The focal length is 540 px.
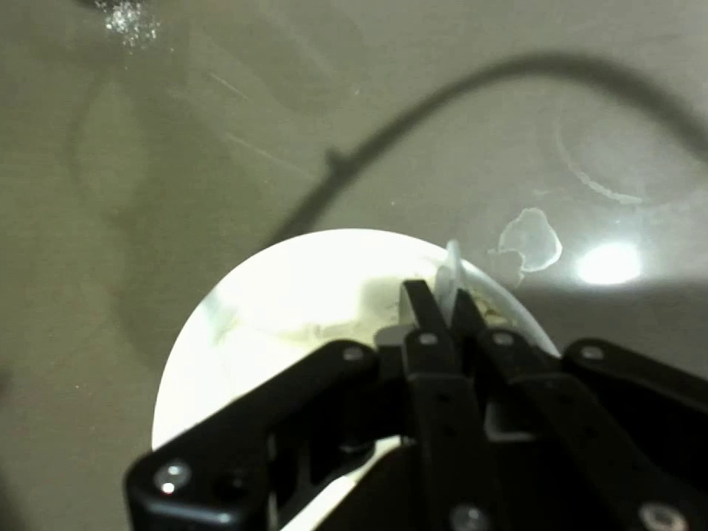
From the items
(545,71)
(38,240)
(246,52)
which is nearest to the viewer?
(545,71)

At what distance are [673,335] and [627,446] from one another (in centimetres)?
15.5

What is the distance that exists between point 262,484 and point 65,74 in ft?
1.116

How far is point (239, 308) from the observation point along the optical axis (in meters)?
0.211

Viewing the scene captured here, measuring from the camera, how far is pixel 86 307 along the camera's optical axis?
32.1cm

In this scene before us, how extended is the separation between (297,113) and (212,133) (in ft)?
0.172

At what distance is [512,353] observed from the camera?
0.403 feet

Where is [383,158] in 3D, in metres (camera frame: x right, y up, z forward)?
(0.014, 0.052, 0.261)

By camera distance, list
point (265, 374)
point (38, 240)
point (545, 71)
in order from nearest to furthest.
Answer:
point (265, 374), point (545, 71), point (38, 240)

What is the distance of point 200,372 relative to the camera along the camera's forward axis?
0.710ft

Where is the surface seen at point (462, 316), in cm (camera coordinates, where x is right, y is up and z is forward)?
(2.9, -1.4, 14.5)

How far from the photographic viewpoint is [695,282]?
8.43 inches

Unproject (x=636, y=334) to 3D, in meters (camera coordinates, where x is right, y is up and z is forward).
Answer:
(0.113, -0.028, 0.220)

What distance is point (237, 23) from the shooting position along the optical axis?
0.295m

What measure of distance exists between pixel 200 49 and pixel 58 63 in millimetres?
109

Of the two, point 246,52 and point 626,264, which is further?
point 246,52

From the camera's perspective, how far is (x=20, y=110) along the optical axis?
13.78 inches

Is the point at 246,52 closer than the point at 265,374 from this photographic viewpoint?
No

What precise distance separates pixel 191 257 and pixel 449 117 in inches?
6.12

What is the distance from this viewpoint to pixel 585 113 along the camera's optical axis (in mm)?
232

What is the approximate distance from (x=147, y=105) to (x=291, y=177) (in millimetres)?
107

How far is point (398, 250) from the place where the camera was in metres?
0.189

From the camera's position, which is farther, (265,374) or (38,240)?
(38,240)
